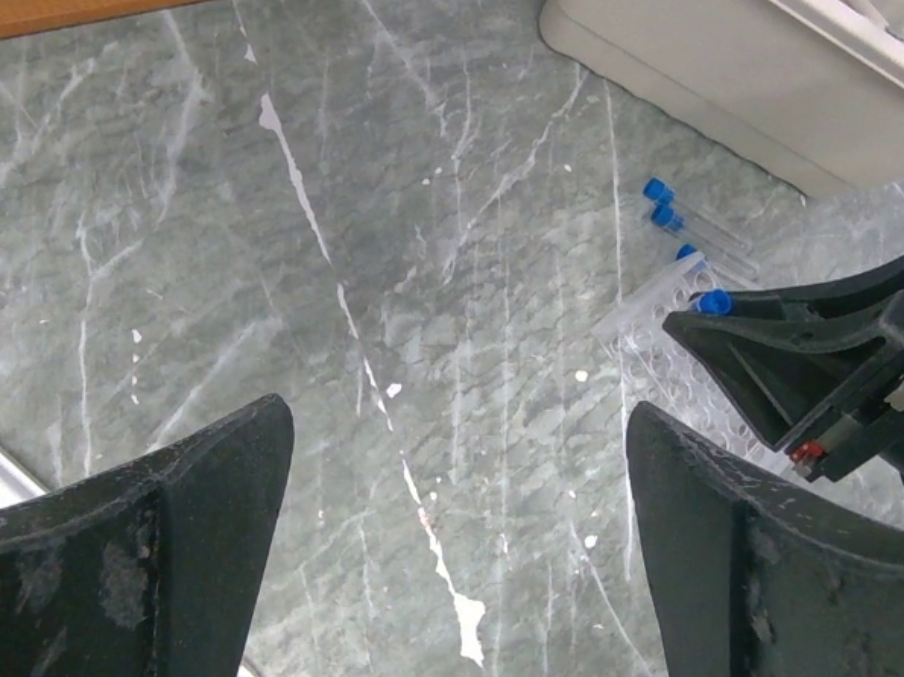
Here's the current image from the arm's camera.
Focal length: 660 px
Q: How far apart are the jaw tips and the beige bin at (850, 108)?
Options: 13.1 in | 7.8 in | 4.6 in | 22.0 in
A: 13.1 in
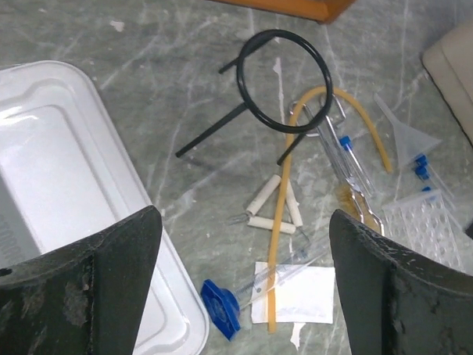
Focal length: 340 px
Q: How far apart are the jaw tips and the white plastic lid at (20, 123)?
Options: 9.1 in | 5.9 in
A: 9.1 in
